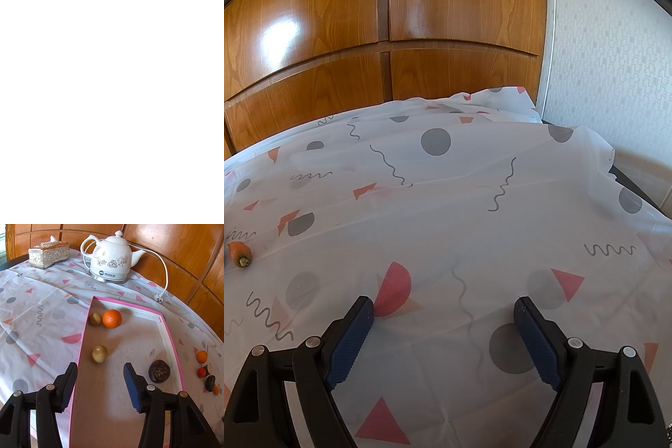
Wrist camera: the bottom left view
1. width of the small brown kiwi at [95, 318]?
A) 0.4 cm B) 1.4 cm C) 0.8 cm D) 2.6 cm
D) 2.6 cm
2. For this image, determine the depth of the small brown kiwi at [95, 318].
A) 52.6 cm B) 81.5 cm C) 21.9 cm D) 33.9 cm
C) 21.9 cm
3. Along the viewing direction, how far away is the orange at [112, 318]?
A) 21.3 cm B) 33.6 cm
A) 21.3 cm
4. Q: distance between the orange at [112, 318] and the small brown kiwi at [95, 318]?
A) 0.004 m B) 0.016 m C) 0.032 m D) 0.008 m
C) 0.032 m
